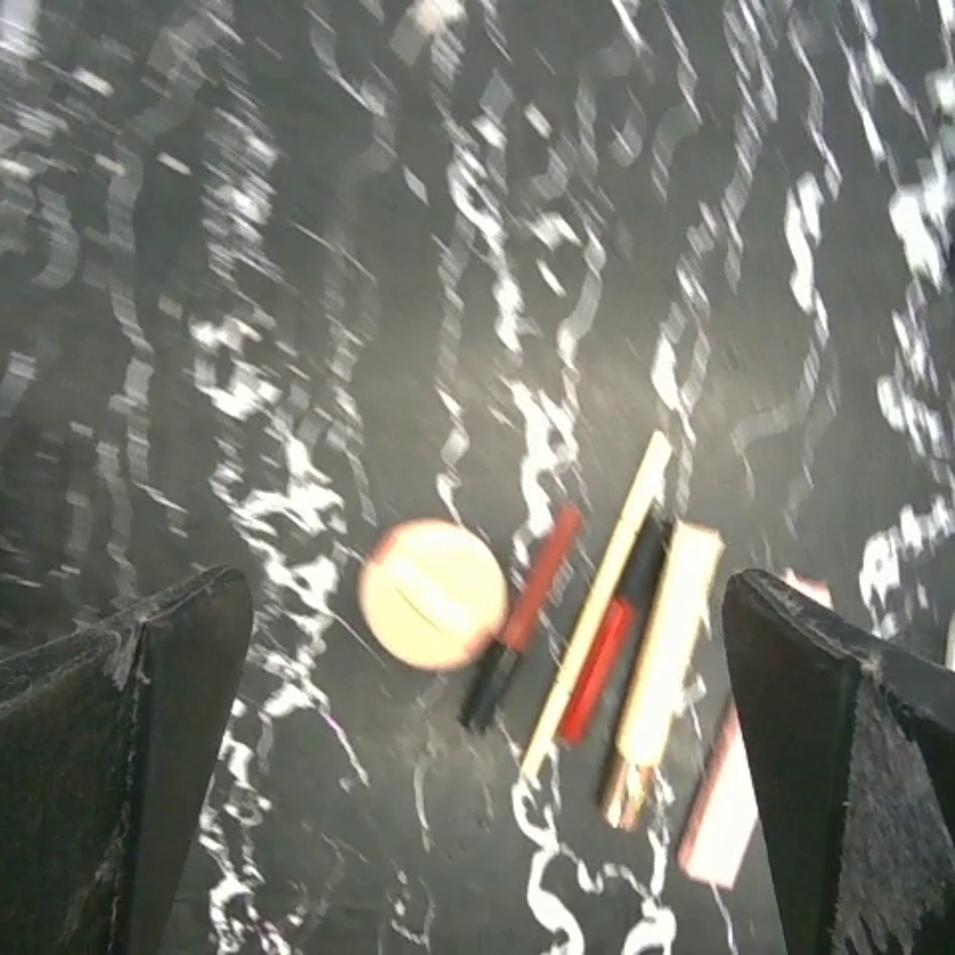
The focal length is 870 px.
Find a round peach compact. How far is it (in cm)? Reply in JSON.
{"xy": [434, 585], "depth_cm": 35.3}
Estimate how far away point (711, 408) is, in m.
0.372
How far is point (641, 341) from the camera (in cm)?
37.1
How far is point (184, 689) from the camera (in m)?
0.122
